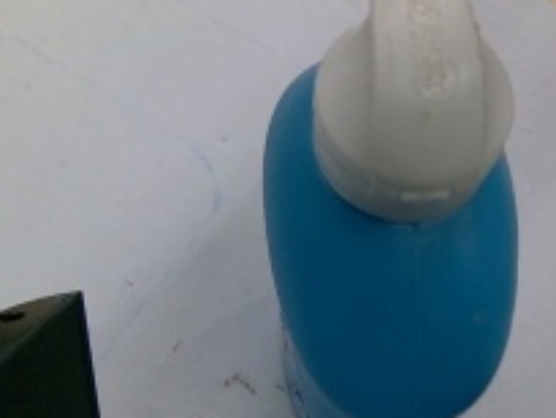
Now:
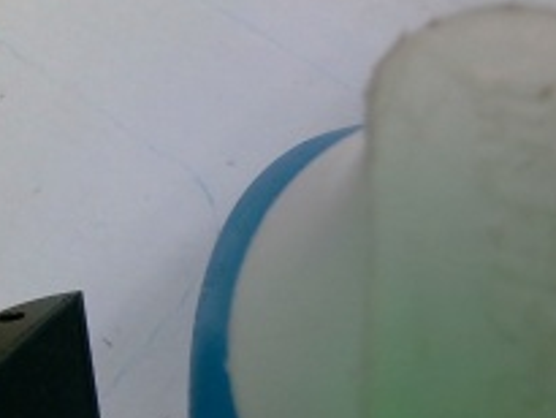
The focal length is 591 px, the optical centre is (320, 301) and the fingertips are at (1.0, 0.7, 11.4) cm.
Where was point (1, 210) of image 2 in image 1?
[32, 179]
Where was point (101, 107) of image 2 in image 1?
[114, 95]
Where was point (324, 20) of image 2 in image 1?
[296, 26]
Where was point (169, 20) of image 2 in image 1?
[169, 26]
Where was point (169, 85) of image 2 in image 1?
[171, 77]
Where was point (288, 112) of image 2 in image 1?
[270, 98]
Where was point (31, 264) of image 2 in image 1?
[60, 223]
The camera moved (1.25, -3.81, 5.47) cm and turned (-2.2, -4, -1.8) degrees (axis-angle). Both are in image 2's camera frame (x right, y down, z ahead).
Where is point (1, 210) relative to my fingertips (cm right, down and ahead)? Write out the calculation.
Same point in image 1: (32, 179)
Lens distortion: small
Without the rotation = (32, 179) rotated by (2.2, 4, 1.8) degrees = (83, 151)
Shift in x = 83 - 1 = 82 px
Pixels from centre = 83 - 320 = -237 px
Depth = (focal length · move right - pixels from centre · move ahead) / shift = (591 · 1.25 - (-237) · 5.47) / 82 = (738.75 - (-1296.39)) / 82 = 2035.14 / 82 = 24.8 cm
Right of the camera ≈ -13.5 cm
Down from the camera ≈ -3.9 cm
From the fingertips = (right, down, depth) - fingertips = (-13.5, -3.9, 24.8) - (1.0, 0.7, 11.4) = (-14.5, -4.6, 13.4) cm
Is that point where the fingertips would close? no
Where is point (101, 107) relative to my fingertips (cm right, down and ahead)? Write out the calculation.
Same point in image 1: (114, 95)
Lens distortion: small
Without the rotation = (114, 95) rotated by (2.2, 4, 1.8) degrees = (163, 68)
Shift in x = 163 - 101 = 62 px
Pixels from centre = 163 - 320 = -157 px
Depth = (focal length · move right - pixels from centre · move ahead) / shift = (591 · 1.25 - (-157) · 5.47) / 62 = (738.75 - (-858.79)) / 62 = 1597.54 / 62 = 25.8 cm
Right of the camera = (x - centre x) · depth / focal length = (101 - 320) · 25.8 / 591 = -9.6 cm
Down from the camera = (y - centre y) · depth / focal length = (107 - 301) · 25.8 / 591 = -8.5 cm
From the fingertips = (right, down, depth) - fingertips = (-9.6, -8.5, 25.8) - (1.0, 0.7, 11.4) = (-10.6, -9.2, 14.4) cm
Is that point where the fingertips would close? no
